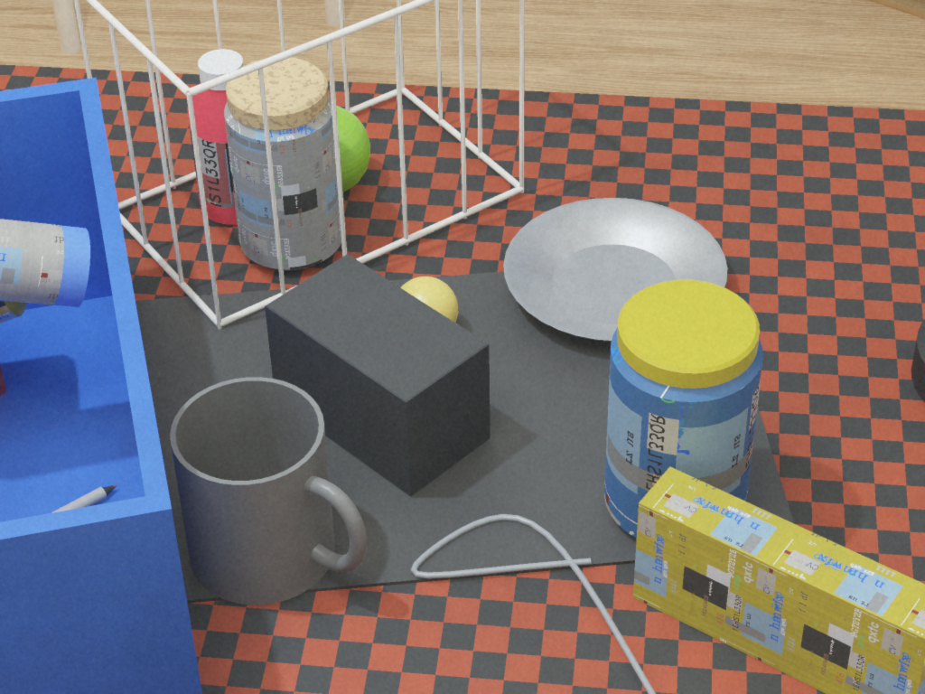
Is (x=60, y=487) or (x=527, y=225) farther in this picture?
(x=527, y=225)

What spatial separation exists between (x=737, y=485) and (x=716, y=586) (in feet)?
0.251

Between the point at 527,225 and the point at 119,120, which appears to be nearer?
the point at 527,225

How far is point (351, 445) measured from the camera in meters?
1.222

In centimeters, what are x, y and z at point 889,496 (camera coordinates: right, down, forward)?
(25.7, 9.0, 119.9)

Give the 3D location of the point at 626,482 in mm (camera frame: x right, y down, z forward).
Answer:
(94, 78, 1144)

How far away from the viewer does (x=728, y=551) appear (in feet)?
3.505

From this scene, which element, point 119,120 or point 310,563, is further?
point 119,120

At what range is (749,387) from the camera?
1.094 m

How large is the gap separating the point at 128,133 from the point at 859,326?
1.635ft

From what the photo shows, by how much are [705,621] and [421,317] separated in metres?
0.251

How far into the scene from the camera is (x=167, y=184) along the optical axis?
1.290 metres

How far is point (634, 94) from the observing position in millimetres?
2731

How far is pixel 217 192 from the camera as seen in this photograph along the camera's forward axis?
1384 millimetres

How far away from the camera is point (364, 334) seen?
119.1 centimetres

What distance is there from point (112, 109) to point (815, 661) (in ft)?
2.361

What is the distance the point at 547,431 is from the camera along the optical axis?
124.2 centimetres

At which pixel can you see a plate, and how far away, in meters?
(604, 260), 1.358 meters
